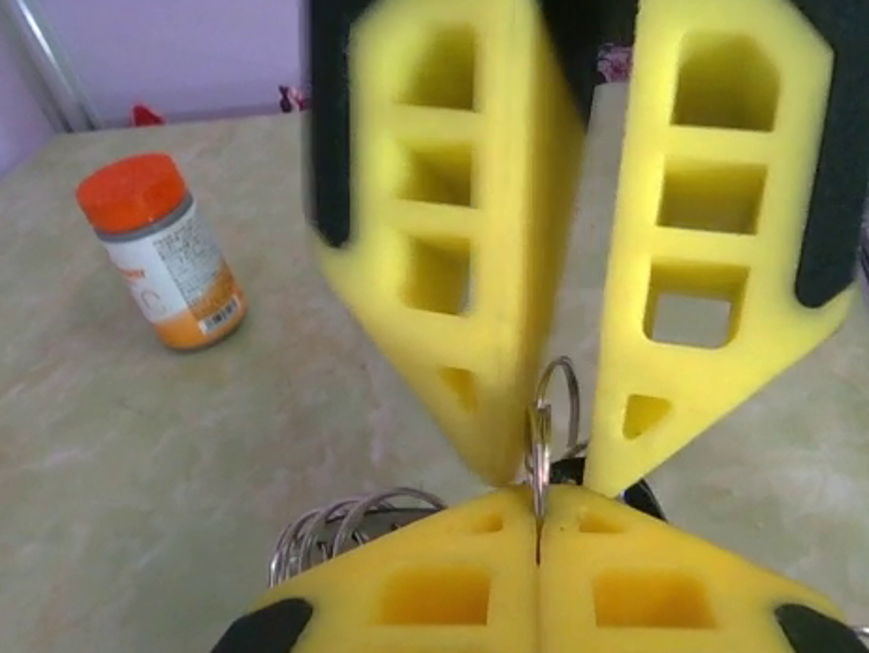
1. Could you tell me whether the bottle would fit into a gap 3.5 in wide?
yes
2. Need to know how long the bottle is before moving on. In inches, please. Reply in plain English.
At its longest, the bottle measures roughly 4.5 in.
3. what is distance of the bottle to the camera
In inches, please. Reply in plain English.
From the viewpoint of this photo, the bottle is 15.0 in away.
